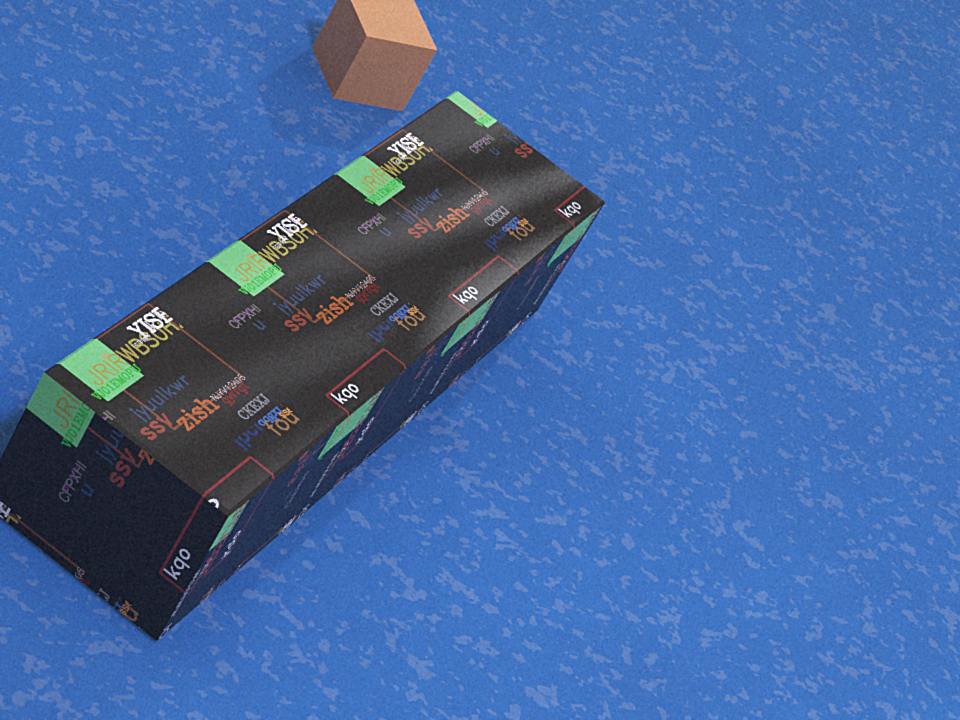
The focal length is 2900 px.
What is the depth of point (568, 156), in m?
0.85
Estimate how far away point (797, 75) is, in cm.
95.6
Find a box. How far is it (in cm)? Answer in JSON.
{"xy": [286, 361], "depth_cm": 64.7}
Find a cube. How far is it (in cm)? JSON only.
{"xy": [374, 51], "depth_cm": 80.8}
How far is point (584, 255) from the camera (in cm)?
81.5
